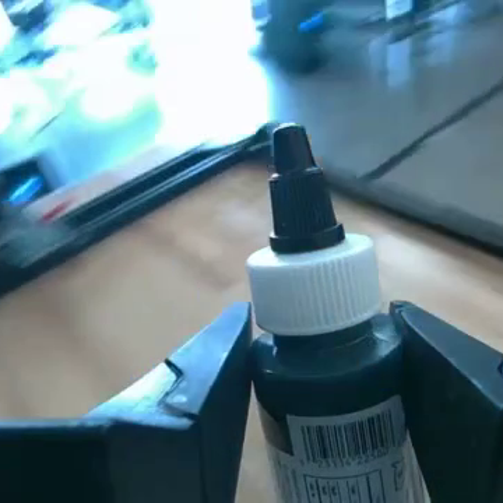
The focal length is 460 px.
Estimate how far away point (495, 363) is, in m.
0.072
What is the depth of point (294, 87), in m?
3.525
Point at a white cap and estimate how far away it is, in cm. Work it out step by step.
Position in the image: (315, 287)
Endpoints: (251, 297), (377, 276)
Apparent span = √((377 − 251)² + (297 − 276)²) = 128 px
True span ≈ 2.6 cm
Distance = focal length × true span ÷ apparent span = 460 × 2.6 ÷ 128 = 9.3 cm
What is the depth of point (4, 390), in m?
0.416
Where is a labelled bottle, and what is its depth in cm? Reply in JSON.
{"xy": [327, 382], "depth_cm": 8.6}
